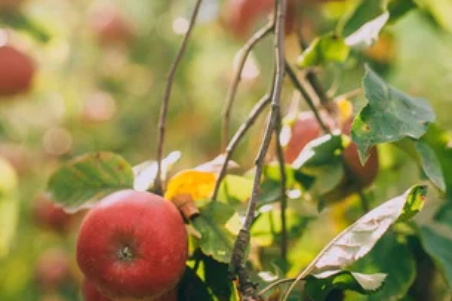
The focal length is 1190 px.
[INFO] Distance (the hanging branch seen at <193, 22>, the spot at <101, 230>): 5.5 inches.
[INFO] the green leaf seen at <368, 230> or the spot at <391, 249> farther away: The spot at <391, 249>.
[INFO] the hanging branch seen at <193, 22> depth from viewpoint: 29.0 inches.
